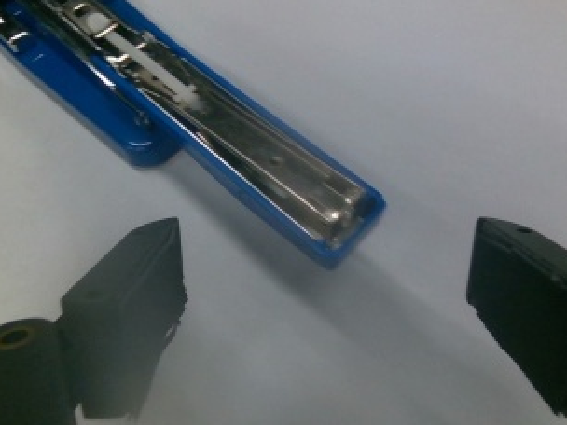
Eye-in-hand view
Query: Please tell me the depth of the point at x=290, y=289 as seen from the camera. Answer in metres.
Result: Roughly 0.134 metres from the viewpoint.
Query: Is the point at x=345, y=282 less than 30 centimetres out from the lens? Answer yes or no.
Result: yes
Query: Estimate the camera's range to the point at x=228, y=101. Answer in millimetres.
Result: Around 126 millimetres.
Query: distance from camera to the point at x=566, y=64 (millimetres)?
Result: Close to 171 millimetres.
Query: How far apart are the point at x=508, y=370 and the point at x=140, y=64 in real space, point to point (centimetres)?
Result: Close to 15.3 centimetres.
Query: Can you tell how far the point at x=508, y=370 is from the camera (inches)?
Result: It's about 4.7 inches away.
